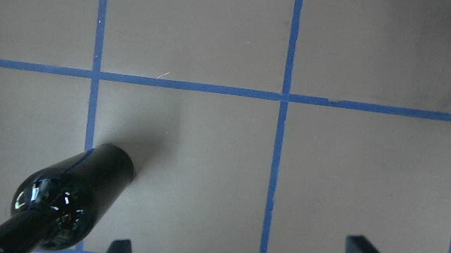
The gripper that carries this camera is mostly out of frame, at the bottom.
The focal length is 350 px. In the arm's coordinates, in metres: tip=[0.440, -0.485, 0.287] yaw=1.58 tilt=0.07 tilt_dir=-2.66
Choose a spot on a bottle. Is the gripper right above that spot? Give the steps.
Bottle: at (61, 201)
Going straight down, the gripper lands at: (228, 155)
Error right in the image ~ -0.139 m
Error up in the image ~ -0.013 m
Image right, in the arm's axes = (cos(yaw), sin(yaw)) = (cos(1.58), sin(1.58)) = (-0.009, 1.000)
Image up, in the arm's axes = (-sin(yaw), cos(yaw)) = (-1.000, -0.009)
Move = error right * image right + error up * image up = -0.139 * (-0.009, 1.000) + (-0.013) * (-1.000, -0.009) = (0.014, -0.139) m
New position = tip + move = (0.440, -0.485) + (0.014, -0.139) = (0.454, -0.624) m
Length of the move = sqrt(0.014**2 + (-0.139)**2) = 0.140 m
Lined up (within 0.02 m)? 0.140 >= 0.02, so no
